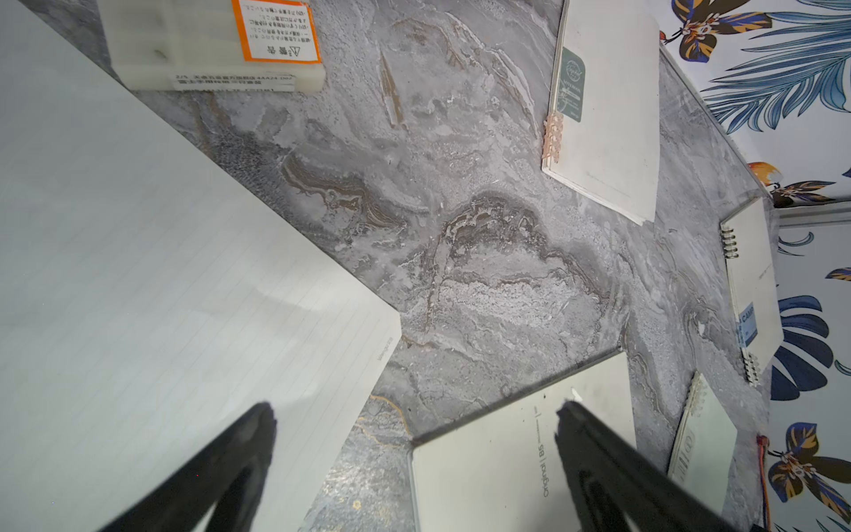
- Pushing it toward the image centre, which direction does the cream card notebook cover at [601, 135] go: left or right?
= left
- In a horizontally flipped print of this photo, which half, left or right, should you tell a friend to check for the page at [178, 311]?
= right
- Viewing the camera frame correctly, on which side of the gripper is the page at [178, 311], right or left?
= left
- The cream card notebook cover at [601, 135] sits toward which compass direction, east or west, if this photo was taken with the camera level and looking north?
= east
